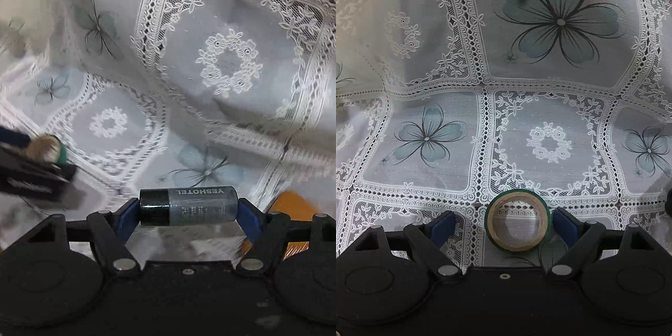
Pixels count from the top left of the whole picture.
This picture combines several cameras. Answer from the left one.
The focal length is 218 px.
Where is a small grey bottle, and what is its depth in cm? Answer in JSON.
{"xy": [189, 206], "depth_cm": 12.4}
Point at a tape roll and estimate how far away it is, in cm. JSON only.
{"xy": [47, 150], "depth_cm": 19.9}
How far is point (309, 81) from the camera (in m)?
0.127
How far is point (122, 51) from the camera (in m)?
0.168
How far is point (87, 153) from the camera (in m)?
0.217
